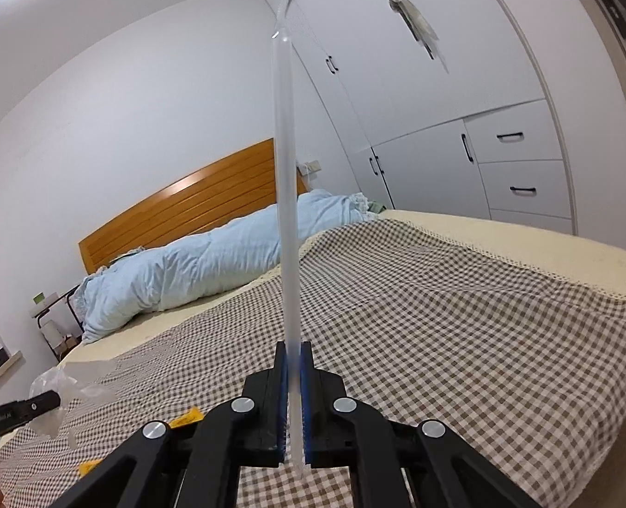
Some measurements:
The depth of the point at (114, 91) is 1.62m.
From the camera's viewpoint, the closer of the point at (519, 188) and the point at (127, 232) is the point at (519, 188).
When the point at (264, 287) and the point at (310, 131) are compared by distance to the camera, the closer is the point at (264, 287).
